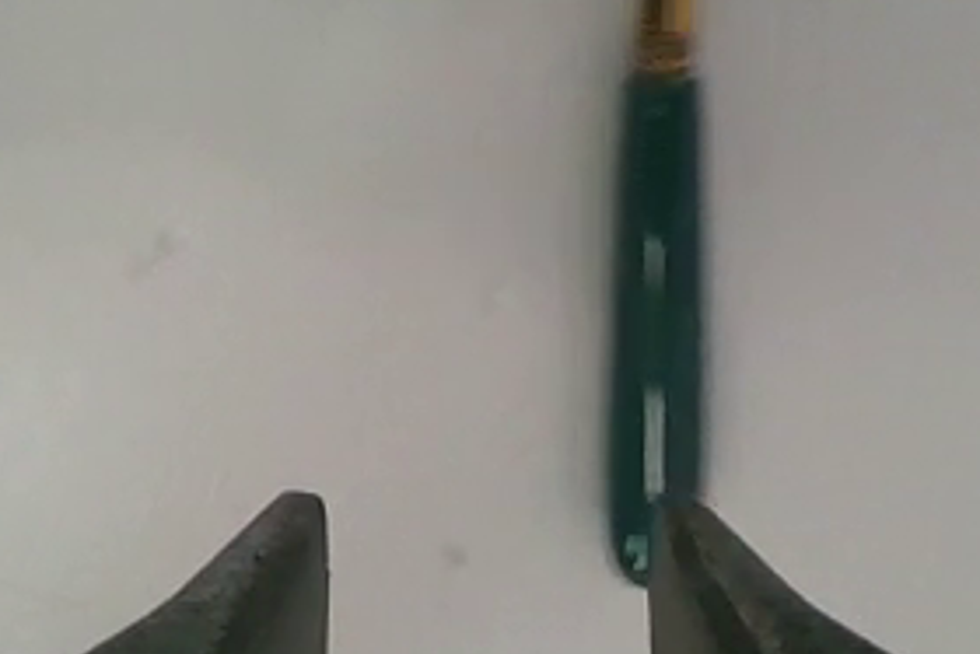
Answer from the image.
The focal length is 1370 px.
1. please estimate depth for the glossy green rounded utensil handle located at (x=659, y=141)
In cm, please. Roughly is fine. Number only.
19
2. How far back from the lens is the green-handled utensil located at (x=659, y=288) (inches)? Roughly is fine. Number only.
8
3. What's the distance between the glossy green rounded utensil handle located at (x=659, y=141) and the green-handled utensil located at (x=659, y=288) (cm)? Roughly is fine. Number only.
2
